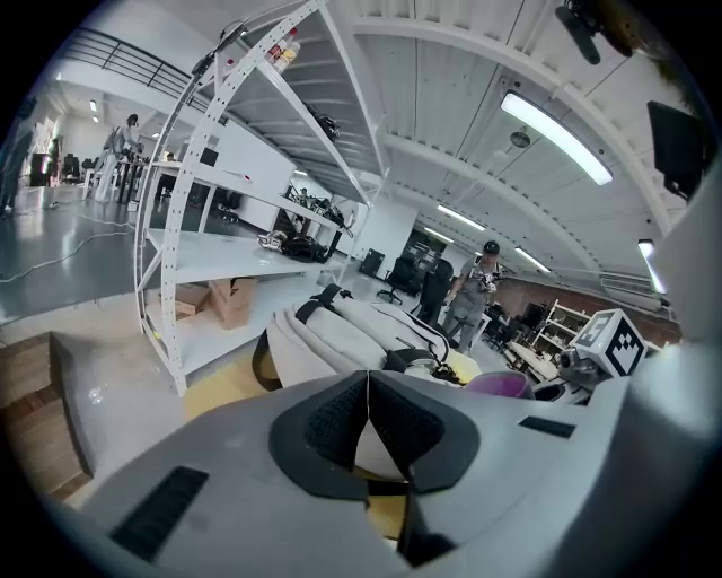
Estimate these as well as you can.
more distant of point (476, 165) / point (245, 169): Point (245, 169)
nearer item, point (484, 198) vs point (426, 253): Point (484, 198)
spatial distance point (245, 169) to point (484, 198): 18.2 feet
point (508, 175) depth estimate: 6.1 feet
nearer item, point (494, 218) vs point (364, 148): Point (364, 148)
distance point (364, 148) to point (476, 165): 6.6 feet
